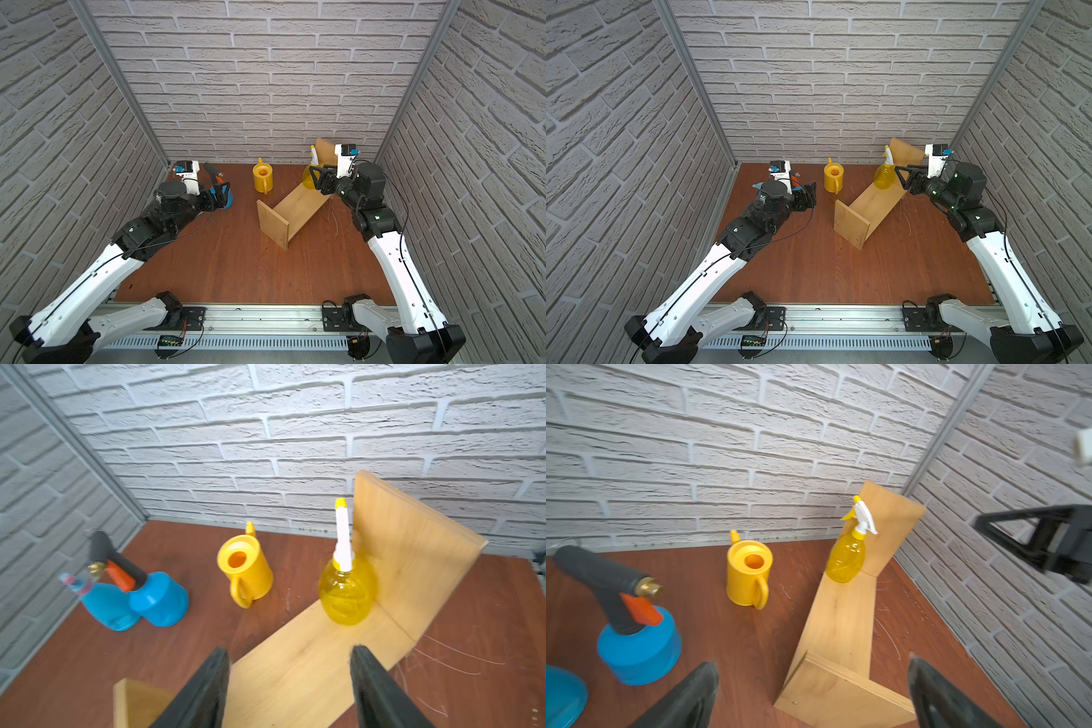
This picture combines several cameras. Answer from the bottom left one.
**How far should you strafe to line up with the shelf rack seen at [294, 682]? Give it in cm.**
0.3 cm to the right, more or less.

**image from the wrist: is it up or down to get on the shelf rack seen at [294, 682]**
Go down to aim at the shelf rack seen at [294, 682].

**how far forward along the approach axis is the shelf rack seen at [294, 682] relative to the finger tips
Give it in cm.**
I'd say 15.6 cm.

